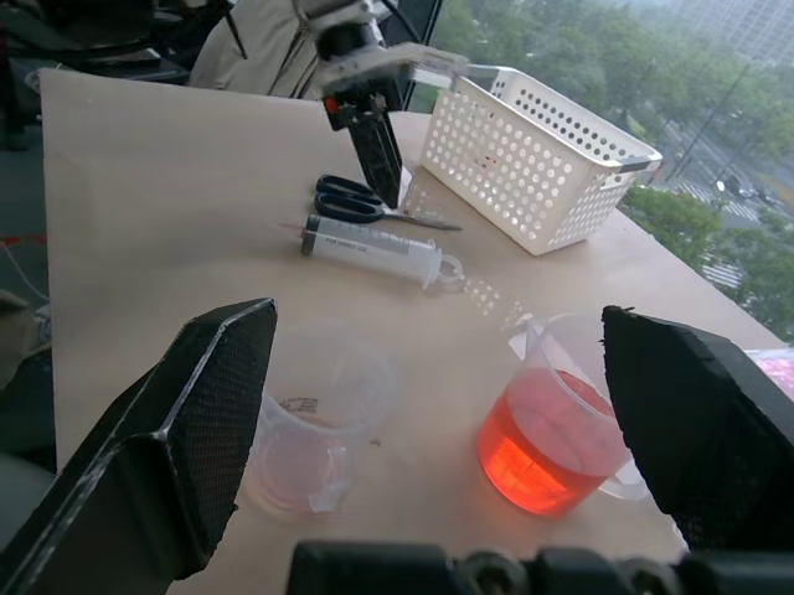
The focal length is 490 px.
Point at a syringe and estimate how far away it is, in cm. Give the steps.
Pixel: (335, 241)
Endpoints: (377, 271), (387, 233)
Size in pixels = sqrt((387 - 377)**2 + (271 - 233)**2) = 39 px
Actual size ~ 3.4 cm
Depth = focal length * actual size / size in pixels = 490 * 3.4 / 39 = 42.7 cm
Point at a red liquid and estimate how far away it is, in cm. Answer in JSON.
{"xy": [547, 451], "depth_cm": 27.8}
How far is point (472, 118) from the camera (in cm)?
55.8
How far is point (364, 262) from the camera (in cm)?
42.0
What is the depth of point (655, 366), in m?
0.082
